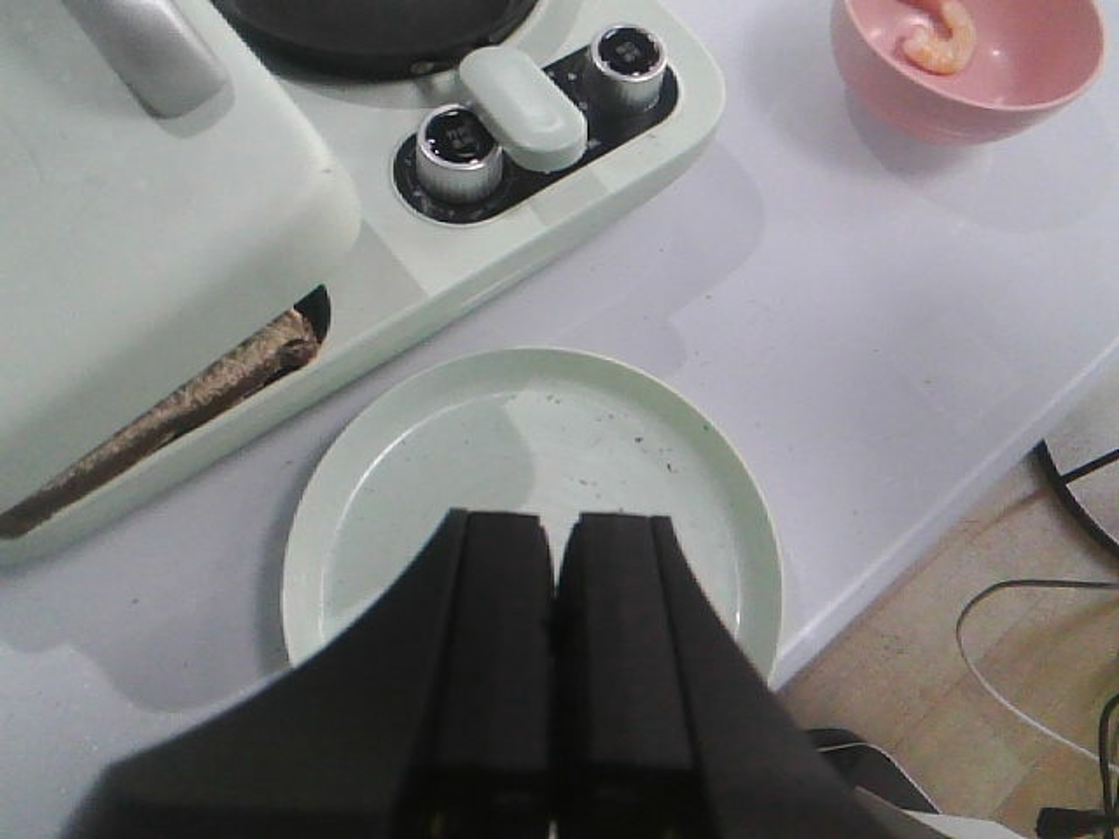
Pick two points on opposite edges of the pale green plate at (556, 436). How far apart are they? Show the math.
Real size ≈ 17.9 cm
Opposite edges: (301, 502), (766, 514)
Size in the image = √((766 − 301)² + (514 − 502)²) = 465 px
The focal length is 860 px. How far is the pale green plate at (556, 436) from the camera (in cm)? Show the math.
Distance = focal length × real size / size in the image = 860 × 17.9 / 465 = 33.1 cm
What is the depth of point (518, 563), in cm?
10.2
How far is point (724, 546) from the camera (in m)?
0.345
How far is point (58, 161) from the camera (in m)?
0.247
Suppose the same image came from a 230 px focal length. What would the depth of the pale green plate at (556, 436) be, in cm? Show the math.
Distance = focal length × real size / size in the image = 230 × 17.9 / 465 = 8.9 cm
